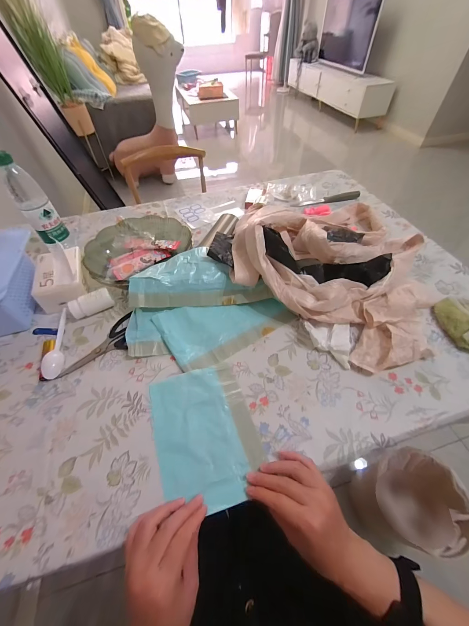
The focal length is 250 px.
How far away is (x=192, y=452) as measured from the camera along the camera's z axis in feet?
1.175

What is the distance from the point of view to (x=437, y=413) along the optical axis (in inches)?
15.21

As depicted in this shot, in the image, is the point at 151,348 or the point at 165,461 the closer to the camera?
the point at 165,461

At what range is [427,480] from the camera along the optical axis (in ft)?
2.372

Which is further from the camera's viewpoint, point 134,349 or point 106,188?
point 106,188

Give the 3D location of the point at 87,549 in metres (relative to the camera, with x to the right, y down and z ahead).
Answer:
(-0.178, 0.286, 0.302)

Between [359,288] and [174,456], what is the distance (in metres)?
0.430

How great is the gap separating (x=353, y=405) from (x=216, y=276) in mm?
335

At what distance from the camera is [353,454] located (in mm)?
354

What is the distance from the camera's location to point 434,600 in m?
0.263

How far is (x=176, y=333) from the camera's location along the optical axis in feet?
1.547

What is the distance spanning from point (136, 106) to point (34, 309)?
241.9cm

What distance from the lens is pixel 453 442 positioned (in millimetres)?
1025

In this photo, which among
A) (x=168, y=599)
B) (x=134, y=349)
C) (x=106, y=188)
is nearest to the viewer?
(x=168, y=599)

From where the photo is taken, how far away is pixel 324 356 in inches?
17.75

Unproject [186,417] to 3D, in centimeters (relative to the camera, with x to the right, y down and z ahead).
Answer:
(-7.4, 16.2, 38.6)

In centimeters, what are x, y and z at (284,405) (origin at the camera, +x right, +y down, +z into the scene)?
(8.0, 14.8, 39.8)

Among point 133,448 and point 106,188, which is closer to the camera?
point 133,448

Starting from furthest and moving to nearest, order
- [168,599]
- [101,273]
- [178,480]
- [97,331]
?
[101,273]
[97,331]
[178,480]
[168,599]

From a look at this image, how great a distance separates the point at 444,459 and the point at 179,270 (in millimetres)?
1262

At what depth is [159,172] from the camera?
241.4cm

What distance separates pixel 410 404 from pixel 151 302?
483 millimetres

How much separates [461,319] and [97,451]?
0.655m
